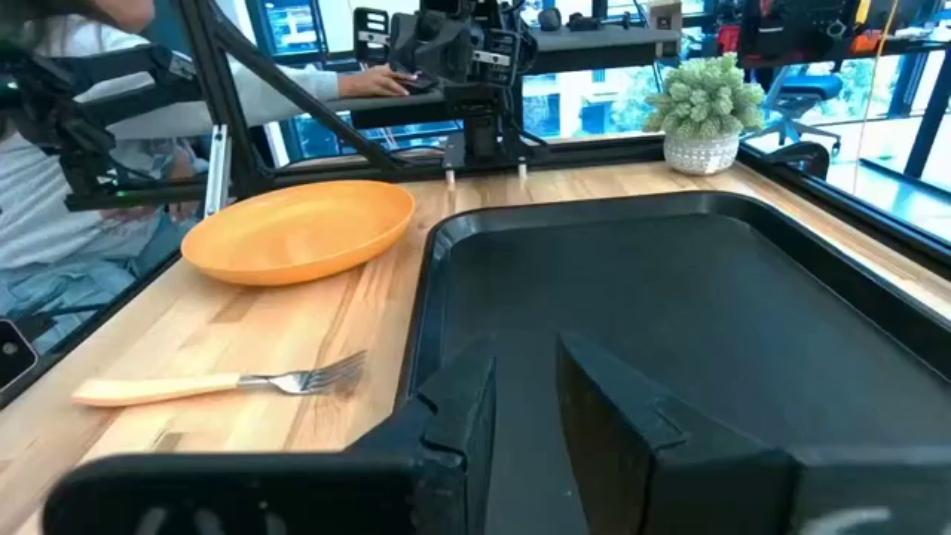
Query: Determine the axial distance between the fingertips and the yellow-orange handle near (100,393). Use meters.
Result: 0.185 m.
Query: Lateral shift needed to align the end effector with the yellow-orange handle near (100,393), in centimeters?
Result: Left 28.0 cm.
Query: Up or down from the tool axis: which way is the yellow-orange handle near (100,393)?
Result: Down.
